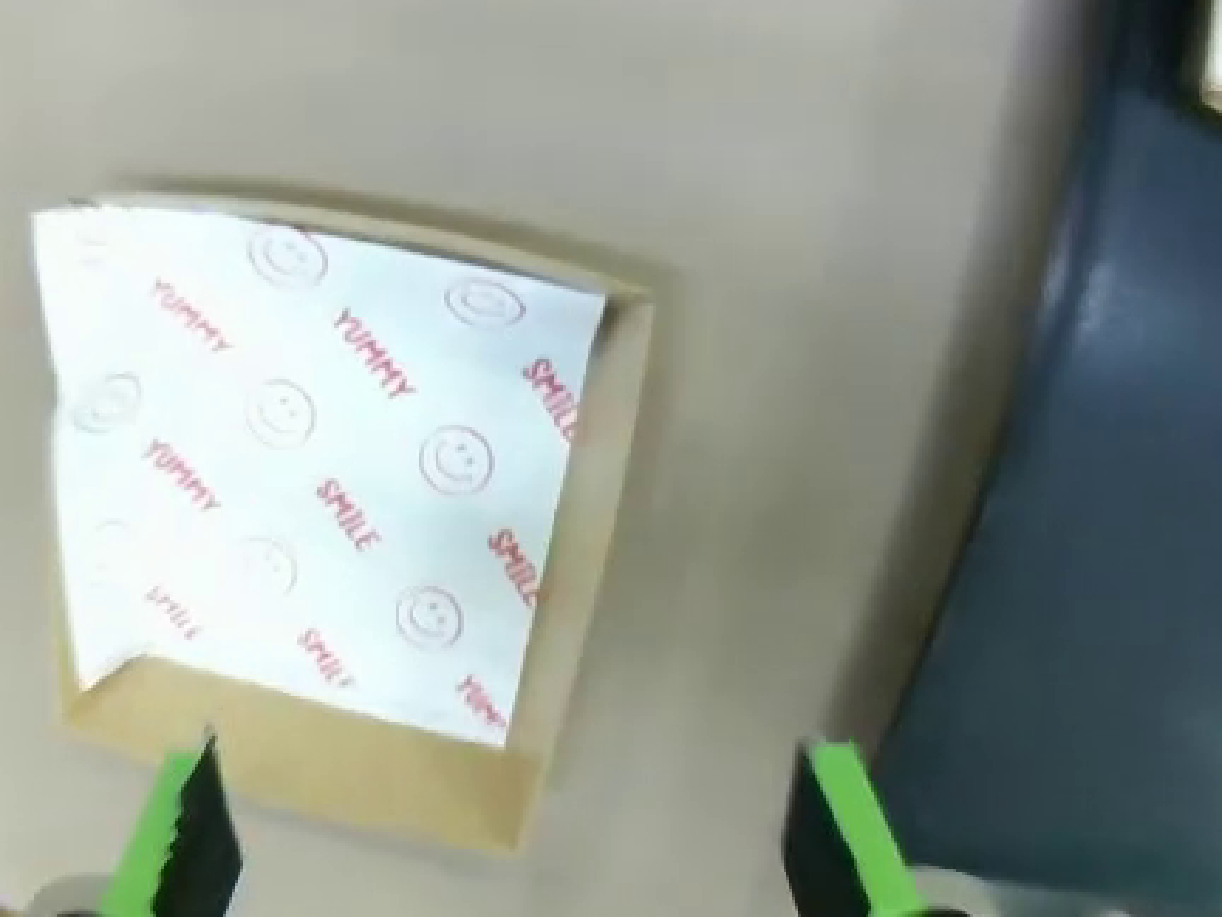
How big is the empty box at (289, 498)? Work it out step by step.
True span: about 13.7 cm
Edges: (49, 452), (605, 560)
Apparent span = sqrt((605 - 49)^2 + (560 - 452)^2) = 566 px
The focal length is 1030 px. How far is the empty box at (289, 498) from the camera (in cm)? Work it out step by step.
Depth = focal length * true span / apparent span = 1030 * 13.7 / 566 = 24.9 cm
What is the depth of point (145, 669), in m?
0.275
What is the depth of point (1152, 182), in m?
0.193
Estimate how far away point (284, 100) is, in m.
0.225
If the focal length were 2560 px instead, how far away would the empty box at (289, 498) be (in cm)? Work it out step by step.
Depth = focal length * true span / apparent span = 2560 * 13.7 / 566 = 62.0 cm
